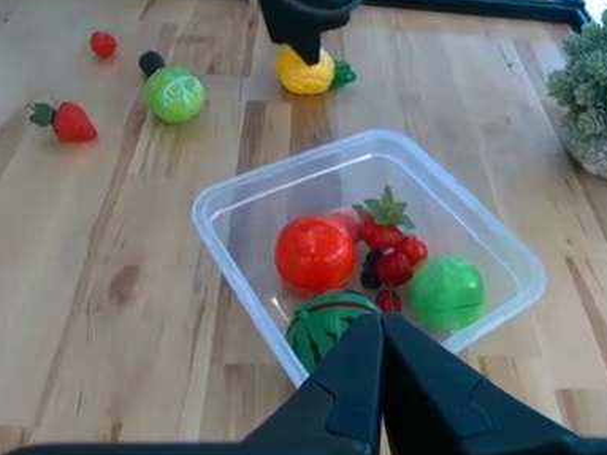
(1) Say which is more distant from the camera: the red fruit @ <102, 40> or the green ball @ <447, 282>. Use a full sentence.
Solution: Between the red fruit @ <102, 40> and the green ball @ <447, 282>, the object deeper in the scene is the red fruit.
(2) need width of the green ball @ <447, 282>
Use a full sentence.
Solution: A gripper closing on the green ball @ <447, 282> needs an opening of about 5.1 centimeters.
